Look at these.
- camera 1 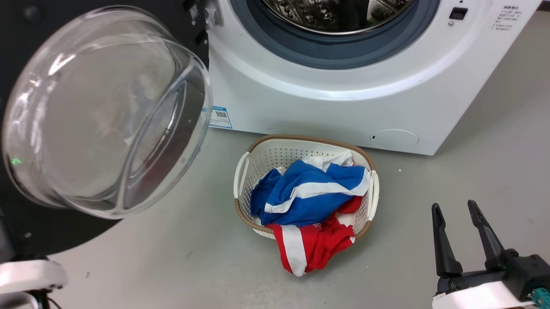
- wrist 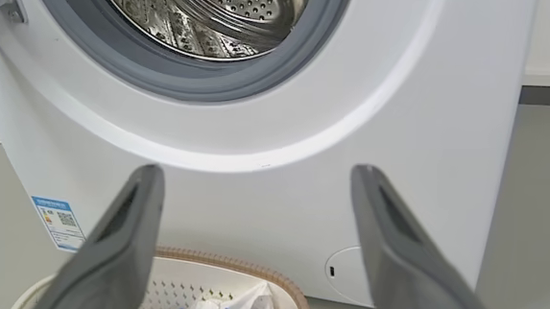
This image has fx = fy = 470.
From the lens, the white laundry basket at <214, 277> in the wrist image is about 54.8 cm away.
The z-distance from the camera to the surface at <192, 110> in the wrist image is 51.6 cm.
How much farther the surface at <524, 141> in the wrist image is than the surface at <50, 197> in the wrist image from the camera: 24.4 cm.
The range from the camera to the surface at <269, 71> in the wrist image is 46.0 cm.
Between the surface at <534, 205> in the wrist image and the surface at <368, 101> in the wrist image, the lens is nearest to the surface at <368, 101> in the wrist image.
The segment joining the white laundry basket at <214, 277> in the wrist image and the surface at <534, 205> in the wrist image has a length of 53.4 cm.
